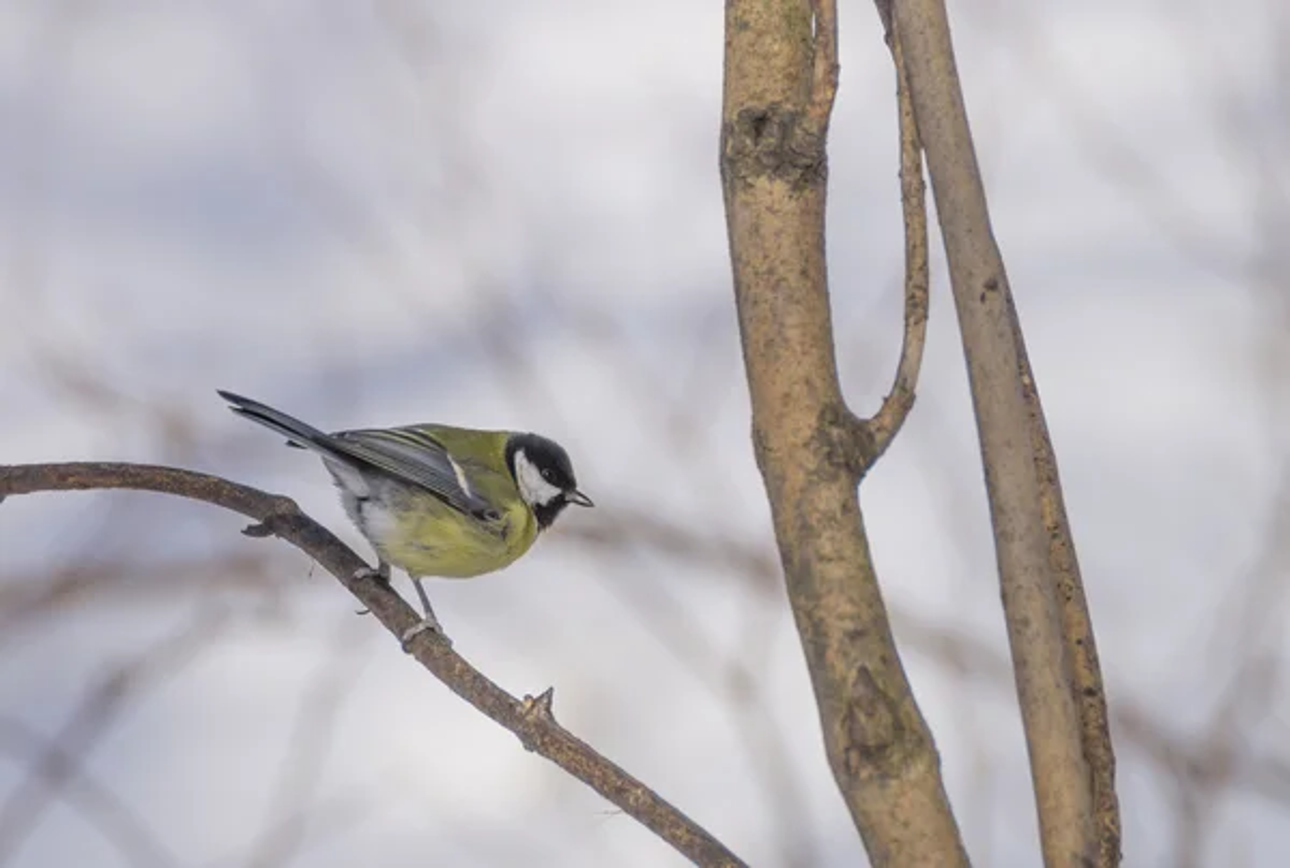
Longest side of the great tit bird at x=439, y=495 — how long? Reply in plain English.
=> The length of the great tit bird at x=439, y=495 is about 13.5 cm.
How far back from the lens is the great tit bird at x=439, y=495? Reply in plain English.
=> The range from the camera to the great tit bird at x=439, y=495 is 91.4 cm.
